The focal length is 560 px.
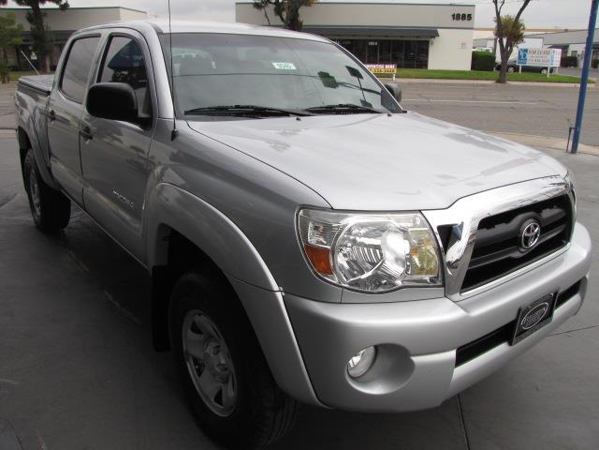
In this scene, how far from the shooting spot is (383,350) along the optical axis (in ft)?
6.10

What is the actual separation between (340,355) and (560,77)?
3836 cm

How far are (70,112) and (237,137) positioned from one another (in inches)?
77.3

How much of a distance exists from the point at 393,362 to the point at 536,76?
37.7 meters

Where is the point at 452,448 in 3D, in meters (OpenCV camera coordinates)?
(0.68, 0.99, 2.48)

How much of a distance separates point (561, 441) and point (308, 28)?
45.3 metres

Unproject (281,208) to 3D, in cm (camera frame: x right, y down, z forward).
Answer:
(-6, -6, 190)

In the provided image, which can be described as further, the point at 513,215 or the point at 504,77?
the point at 504,77

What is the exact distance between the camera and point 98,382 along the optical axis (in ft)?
9.51

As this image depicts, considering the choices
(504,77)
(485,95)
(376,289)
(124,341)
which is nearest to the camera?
(376,289)

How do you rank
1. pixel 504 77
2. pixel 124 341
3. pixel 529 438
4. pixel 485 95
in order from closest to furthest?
pixel 529 438
pixel 124 341
pixel 485 95
pixel 504 77

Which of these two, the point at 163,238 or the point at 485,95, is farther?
the point at 485,95

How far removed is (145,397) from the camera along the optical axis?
2.80 meters

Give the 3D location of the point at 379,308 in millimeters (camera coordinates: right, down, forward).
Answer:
(263, 275, 1831)

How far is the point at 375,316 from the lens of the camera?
5.92 feet

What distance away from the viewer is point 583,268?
8.38ft

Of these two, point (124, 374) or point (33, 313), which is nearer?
point (124, 374)

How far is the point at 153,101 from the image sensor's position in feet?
9.03

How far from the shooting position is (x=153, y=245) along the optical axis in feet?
8.57

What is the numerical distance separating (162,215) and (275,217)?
2.51 feet

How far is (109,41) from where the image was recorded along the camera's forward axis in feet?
11.6

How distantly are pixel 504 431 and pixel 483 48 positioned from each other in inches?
3095

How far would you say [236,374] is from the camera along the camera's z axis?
212 cm
